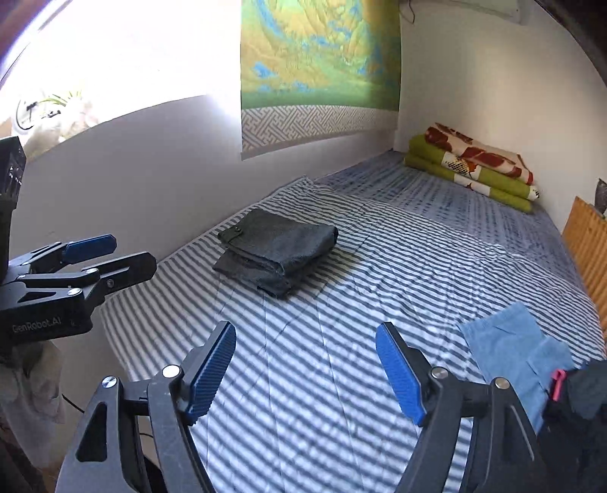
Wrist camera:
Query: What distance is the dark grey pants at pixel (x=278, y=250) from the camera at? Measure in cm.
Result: 51.5 cm
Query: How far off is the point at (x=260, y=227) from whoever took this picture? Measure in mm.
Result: 597 mm
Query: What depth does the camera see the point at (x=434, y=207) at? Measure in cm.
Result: 87.1 cm
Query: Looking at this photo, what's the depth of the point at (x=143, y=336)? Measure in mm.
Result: 392 mm
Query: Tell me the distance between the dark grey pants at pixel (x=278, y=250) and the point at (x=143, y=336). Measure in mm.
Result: 364 mm
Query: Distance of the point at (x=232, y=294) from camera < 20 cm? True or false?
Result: false
